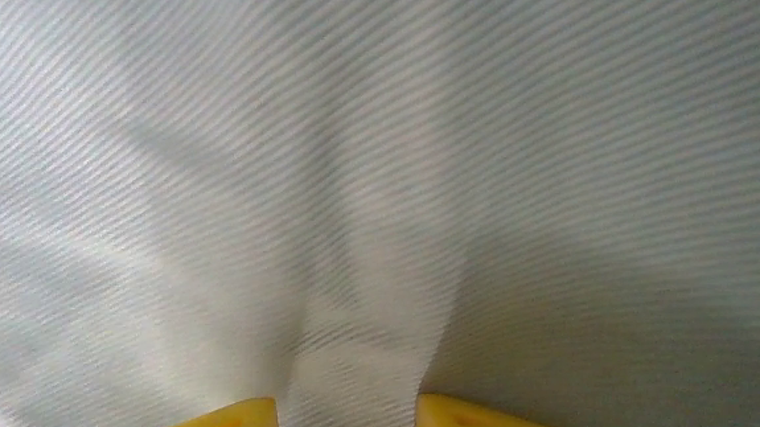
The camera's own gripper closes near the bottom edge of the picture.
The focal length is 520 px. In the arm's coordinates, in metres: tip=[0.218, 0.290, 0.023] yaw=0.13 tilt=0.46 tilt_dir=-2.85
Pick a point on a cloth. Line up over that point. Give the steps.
Cloth: pixel (335, 161)
Spot straight below the gripper: (372, 378)
Error right in the image ~ -0.006 m
Error up in the image ~ 0.045 m
Image right, in the arm's axes = (cos(yaw), sin(yaw)) = (cos(0.13), sin(0.13)) = (0.992, 0.130)
Image up, in the arm's axes = (-sin(yaw), cos(yaw)) = (-0.130, 0.992)
Move = error right * image right + error up * image up = -0.006 * (0.992, 0.130) + 0.045 * (-0.130, 0.992) = (-0.012, 0.044) m
New position = tip + move = (0.218, 0.290) + (-0.012, 0.044) = (0.206, 0.334) m
Length of the move = sqrt((-0.012)**2 + 0.044**2) = 0.046 m
Lined up before the move (within 0.02 m)? 0.046 >= 0.02, so no
